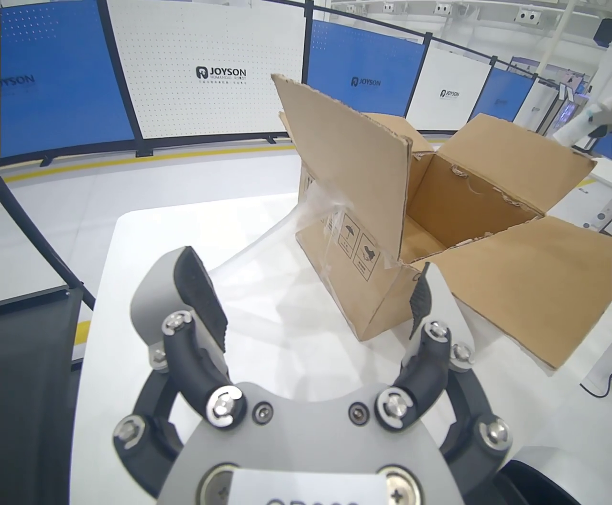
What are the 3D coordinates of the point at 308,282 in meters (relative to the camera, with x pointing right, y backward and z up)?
(-0.005, -0.389, -0.050)

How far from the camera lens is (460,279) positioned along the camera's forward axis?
0.645 ft

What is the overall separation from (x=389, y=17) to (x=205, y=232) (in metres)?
3.80

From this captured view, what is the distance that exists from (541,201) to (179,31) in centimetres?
234.9

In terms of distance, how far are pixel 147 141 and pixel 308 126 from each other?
236.5 centimetres

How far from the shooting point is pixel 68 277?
0.51m

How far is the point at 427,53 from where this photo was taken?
7.899 feet

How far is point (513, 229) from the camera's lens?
266 mm

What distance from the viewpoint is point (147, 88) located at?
1.67 metres

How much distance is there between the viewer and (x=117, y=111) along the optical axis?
1.68m

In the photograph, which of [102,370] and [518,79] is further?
[518,79]

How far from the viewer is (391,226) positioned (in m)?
0.19

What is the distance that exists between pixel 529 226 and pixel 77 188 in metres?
2.33

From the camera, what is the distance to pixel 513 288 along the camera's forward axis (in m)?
0.19

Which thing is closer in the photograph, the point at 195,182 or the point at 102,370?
the point at 102,370

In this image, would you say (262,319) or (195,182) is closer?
(262,319)

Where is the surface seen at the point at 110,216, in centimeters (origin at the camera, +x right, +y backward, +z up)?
(-124.9, -135.8, 22.7)

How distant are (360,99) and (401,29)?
76.3cm

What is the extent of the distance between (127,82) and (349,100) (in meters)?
2.04

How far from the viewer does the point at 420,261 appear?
21.2 centimetres

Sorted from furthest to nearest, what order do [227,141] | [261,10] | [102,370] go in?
[227,141]
[261,10]
[102,370]

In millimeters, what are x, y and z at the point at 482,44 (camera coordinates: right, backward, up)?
(2552, -3062, 3136)

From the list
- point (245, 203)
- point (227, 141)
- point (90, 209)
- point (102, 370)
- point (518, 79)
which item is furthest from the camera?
point (518, 79)
